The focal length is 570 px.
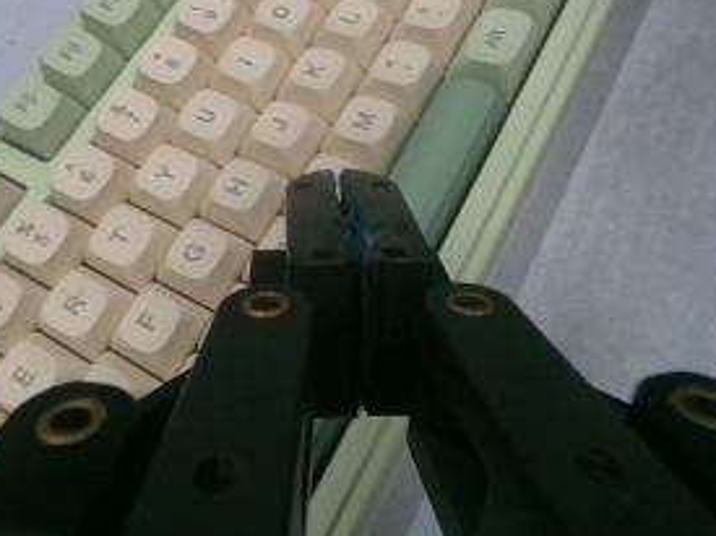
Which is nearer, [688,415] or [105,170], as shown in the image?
[688,415]

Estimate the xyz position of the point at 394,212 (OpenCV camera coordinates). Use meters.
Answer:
(0.007, -0.010, 0.106)

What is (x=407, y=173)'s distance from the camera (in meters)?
0.17

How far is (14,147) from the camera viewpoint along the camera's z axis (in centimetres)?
18.7

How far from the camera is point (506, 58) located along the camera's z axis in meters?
0.18

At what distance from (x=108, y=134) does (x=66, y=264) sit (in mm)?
45

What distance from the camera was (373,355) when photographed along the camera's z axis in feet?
0.31

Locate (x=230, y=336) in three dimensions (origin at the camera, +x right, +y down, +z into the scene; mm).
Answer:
(-17, 9, 72)

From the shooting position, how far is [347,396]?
96 mm

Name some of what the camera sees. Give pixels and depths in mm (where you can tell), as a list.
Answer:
- letter keys (147,188): 173 mm
- space bar (443,139)

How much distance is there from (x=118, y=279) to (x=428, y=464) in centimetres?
11.9

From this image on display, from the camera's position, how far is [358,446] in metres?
0.13

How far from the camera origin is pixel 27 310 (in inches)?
6.34

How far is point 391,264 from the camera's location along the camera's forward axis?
0.292 feet

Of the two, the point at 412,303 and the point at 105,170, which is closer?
the point at 412,303

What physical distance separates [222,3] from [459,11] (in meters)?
0.08

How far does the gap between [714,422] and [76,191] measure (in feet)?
0.56
